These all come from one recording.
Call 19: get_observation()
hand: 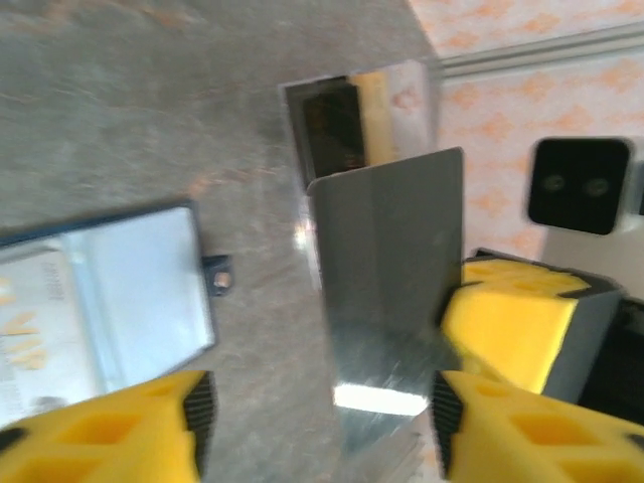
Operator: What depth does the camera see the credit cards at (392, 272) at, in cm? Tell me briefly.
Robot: The credit cards at (392, 272) sit 10.9 cm from the camera.
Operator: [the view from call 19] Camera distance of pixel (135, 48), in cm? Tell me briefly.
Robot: The picture puts pixel (135, 48) at a depth of 21.8 cm.
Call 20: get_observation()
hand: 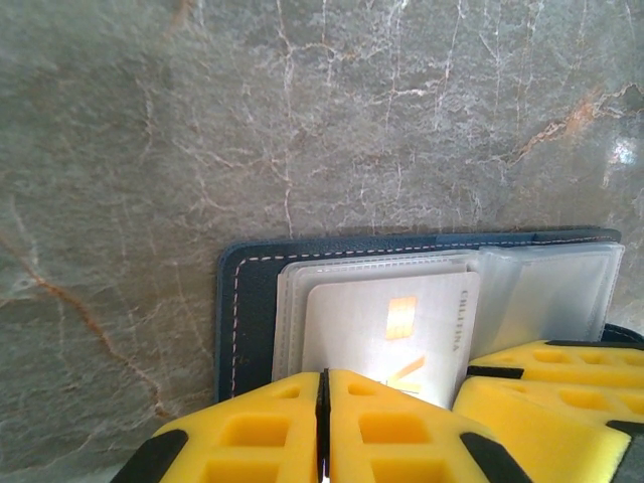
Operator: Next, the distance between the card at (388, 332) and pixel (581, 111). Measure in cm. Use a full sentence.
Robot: The straight-line distance between the card at (388, 332) and pixel (581, 111) is 9.8 cm.
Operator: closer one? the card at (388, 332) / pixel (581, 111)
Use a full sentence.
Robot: Comparing how far the card at (388, 332) and pixel (581, 111) are from the camera, the nearer is the card at (388, 332).
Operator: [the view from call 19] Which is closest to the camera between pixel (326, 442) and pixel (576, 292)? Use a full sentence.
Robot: Comparing pixel (326, 442) with pixel (576, 292), the nearer to the camera is pixel (576, 292).
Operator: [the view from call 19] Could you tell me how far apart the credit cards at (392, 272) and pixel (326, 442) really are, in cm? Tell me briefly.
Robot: Straight-line distance, the credit cards at (392, 272) to pixel (326, 442): 39.1 cm.
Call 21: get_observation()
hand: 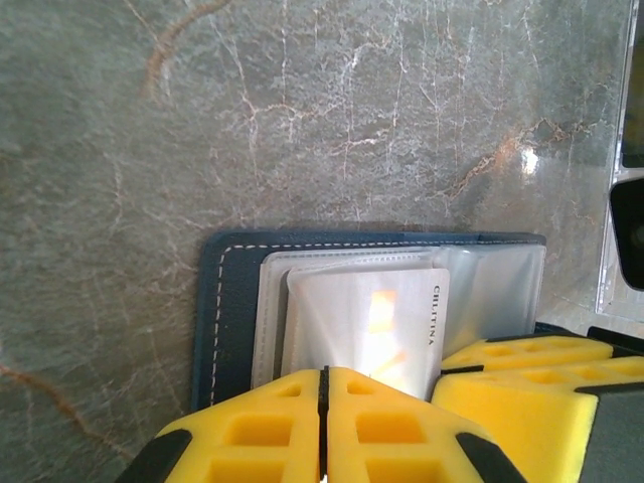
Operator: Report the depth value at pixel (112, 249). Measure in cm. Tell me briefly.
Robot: Pixel (112, 249) sits 6.8 cm from the camera.
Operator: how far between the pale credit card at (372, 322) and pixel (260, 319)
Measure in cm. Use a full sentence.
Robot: The distance separating the pale credit card at (372, 322) and pixel (260, 319) is roughly 3.2 cm.
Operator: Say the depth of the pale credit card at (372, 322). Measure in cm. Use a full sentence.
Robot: The range from the camera to the pale credit card at (372, 322) is 10.2 cm.
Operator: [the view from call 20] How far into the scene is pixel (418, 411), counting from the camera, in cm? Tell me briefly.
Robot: Measured from the camera, pixel (418, 411) is 7.0 cm away.
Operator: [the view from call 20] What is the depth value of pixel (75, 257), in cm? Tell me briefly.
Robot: The z-distance from the camera to pixel (75, 257) is 6.8 cm.
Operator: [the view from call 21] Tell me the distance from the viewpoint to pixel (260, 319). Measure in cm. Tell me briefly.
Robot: The depth at pixel (260, 319) is 8.5 cm.
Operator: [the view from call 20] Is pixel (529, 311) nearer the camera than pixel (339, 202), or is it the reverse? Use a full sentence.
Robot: Between pixel (339, 202) and pixel (529, 311), the nearer to the camera turns out to be pixel (339, 202).
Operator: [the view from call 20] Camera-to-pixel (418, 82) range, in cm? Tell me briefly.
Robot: The z-distance from the camera to pixel (418, 82) is 9.3 cm.
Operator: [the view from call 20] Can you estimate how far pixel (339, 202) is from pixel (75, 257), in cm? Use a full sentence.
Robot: The actual distance between pixel (75, 257) and pixel (339, 202) is close to 5.4 cm.
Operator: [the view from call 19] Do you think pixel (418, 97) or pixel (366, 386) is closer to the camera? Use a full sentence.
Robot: The nearer to the camera, of pixel (418, 97) and pixel (366, 386), is pixel (366, 386).
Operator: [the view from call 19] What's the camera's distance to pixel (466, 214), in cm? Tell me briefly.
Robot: The camera sees pixel (466, 214) at a depth of 75.8 cm.
